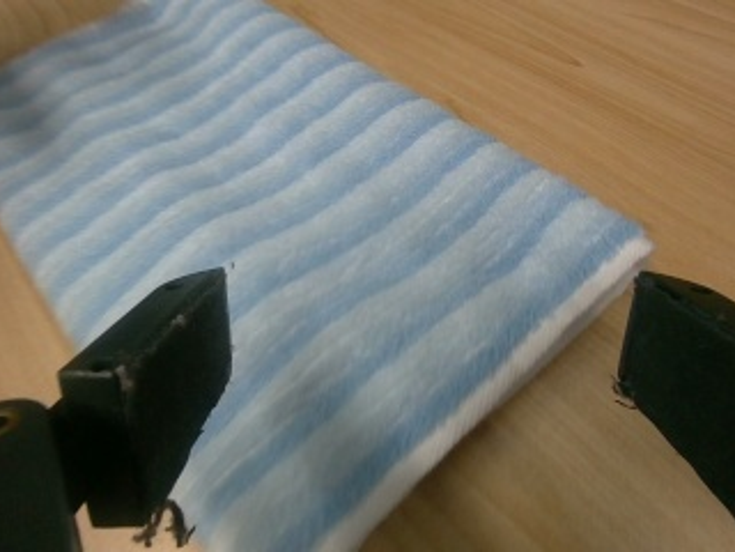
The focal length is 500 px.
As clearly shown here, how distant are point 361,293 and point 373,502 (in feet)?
0.195

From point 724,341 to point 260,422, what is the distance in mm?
107

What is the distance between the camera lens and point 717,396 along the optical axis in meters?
0.072

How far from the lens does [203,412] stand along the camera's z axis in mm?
86

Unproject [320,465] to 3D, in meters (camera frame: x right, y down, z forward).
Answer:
(-0.012, 0.049, 0.128)

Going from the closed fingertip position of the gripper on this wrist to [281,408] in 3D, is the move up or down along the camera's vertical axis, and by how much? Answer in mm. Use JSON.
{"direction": "down", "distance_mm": 29}

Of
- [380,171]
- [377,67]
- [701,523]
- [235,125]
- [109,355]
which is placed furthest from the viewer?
[377,67]

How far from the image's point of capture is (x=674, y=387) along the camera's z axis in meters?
0.081

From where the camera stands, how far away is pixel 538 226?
15.8 cm

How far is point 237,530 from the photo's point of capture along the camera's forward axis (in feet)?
0.402

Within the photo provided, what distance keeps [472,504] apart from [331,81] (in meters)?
0.170

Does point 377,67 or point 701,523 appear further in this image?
point 377,67

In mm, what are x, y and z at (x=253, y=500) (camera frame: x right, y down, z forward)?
(-28, 56, 125)

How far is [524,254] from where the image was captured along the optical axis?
0.154 metres

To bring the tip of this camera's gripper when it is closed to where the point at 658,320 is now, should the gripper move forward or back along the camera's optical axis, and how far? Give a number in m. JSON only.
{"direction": "back", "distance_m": 0.028}

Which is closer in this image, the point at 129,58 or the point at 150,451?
the point at 150,451

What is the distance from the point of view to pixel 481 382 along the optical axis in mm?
135

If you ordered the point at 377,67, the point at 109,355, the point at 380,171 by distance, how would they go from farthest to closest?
the point at 377,67 > the point at 380,171 > the point at 109,355

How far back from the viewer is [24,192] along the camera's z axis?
0.194m

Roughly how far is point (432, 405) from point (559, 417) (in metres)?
0.037

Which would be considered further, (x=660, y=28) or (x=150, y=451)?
(x=660, y=28)

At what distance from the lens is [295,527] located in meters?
0.121

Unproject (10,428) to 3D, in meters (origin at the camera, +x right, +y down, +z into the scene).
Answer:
(-0.043, 0.019, 0.061)

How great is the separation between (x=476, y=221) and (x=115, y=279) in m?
0.120

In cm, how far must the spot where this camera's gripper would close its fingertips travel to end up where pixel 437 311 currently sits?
3.7

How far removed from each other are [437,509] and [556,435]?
38 millimetres

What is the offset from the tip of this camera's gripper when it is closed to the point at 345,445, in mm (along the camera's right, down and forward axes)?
(-16, 37, 18)
